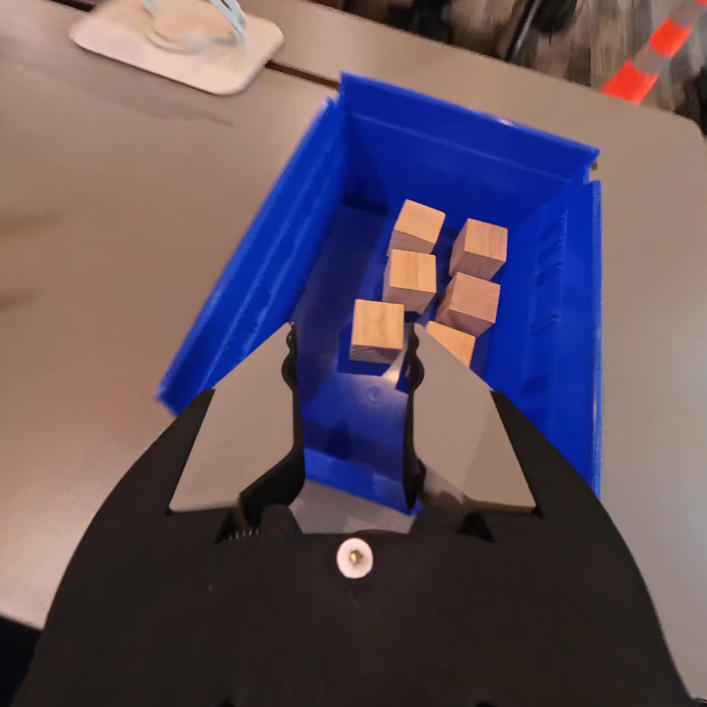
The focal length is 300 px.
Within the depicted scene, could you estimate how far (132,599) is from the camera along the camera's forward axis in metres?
0.048

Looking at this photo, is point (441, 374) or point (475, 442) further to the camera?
point (441, 374)

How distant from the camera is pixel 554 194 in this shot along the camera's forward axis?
0.264 m

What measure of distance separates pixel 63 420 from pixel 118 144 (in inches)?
11.71

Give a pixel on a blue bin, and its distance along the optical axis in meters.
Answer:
(267, 267), 0.203 meters

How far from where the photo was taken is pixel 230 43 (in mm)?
398

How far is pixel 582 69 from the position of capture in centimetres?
188.7

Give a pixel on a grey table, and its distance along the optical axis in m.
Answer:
(114, 229), 0.288 m

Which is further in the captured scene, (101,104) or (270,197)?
(101,104)

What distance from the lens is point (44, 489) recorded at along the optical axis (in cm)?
20.8

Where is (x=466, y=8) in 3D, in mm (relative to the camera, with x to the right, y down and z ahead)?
(768, -2326, 2021)

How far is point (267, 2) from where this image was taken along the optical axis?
0.447 metres

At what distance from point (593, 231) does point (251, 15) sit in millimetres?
554

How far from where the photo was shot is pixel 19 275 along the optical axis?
0.263m

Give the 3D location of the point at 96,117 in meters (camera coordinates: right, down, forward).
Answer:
(-0.288, -0.264, 0.337)

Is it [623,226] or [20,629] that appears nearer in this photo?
[20,629]

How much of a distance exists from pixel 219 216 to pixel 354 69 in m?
0.303

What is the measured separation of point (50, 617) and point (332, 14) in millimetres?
683

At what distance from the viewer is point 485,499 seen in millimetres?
62
